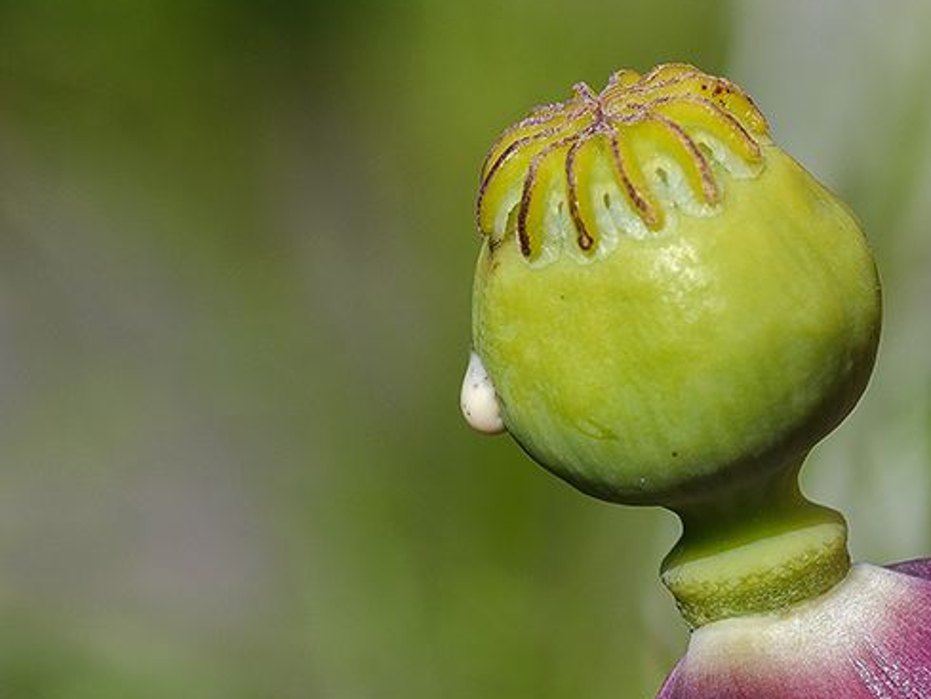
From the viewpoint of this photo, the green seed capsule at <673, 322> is twenty-two centimetres away.
